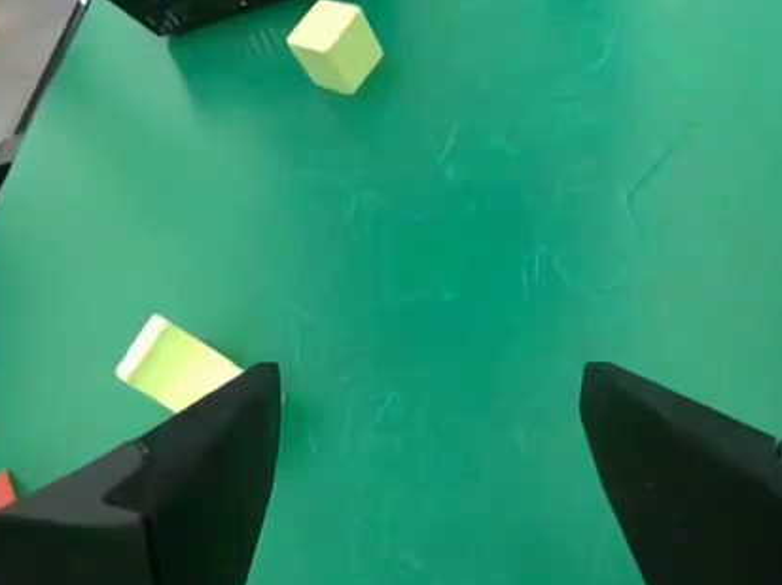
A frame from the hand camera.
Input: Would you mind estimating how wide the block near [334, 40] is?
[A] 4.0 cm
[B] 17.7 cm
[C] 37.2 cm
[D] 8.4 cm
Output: A
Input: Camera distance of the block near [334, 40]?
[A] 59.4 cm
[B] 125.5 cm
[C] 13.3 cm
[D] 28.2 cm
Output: D
